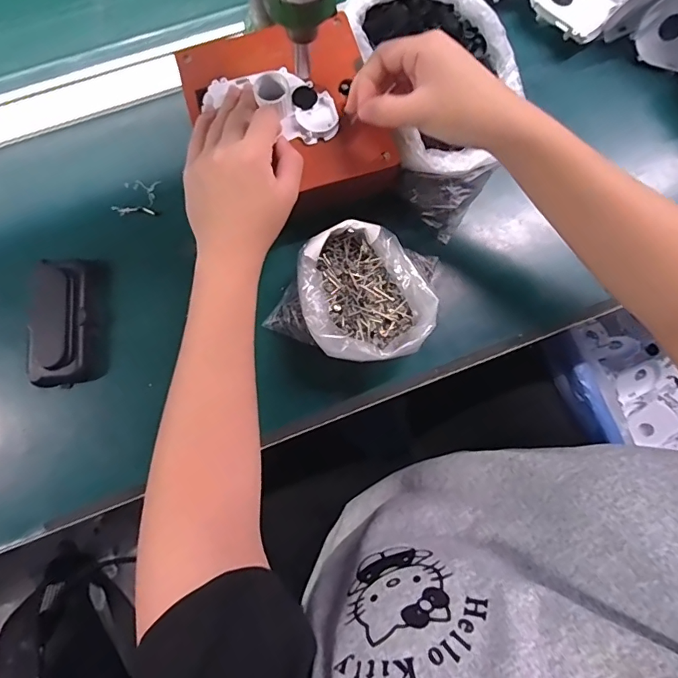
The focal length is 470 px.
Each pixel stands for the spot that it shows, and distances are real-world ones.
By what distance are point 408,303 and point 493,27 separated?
283mm

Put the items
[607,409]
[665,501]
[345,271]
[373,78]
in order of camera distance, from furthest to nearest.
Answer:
[607,409] → [345,271] → [373,78] → [665,501]

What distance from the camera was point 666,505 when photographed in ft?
0.844

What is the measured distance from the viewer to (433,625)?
25.7 cm

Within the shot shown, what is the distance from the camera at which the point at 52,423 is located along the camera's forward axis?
1.298ft

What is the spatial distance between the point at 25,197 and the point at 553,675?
0.535 meters

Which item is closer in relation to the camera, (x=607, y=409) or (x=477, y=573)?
(x=477, y=573)

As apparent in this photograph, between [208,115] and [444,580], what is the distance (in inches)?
14.00

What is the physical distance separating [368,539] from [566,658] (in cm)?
15.4

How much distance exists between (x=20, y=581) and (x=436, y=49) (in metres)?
0.676

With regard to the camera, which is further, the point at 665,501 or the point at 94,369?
the point at 94,369

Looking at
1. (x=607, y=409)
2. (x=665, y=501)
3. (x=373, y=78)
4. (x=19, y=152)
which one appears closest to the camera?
(x=665, y=501)

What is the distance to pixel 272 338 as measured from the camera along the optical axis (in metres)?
0.405

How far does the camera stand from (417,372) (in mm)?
413

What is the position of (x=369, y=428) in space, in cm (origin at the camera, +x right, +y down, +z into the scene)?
(3.7, 10.9, 59.2)

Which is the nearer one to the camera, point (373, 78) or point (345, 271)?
point (373, 78)

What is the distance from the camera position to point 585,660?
229 millimetres

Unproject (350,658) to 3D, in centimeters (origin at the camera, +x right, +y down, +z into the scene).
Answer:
(0.6, 16.2, 25.5)

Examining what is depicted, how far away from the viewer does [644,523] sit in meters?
0.256

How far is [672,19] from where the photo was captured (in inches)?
16.72

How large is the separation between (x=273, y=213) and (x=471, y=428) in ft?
1.217

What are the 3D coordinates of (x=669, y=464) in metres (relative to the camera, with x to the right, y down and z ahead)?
(0.191, 0.071, 0.281)

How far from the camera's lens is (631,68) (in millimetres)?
453
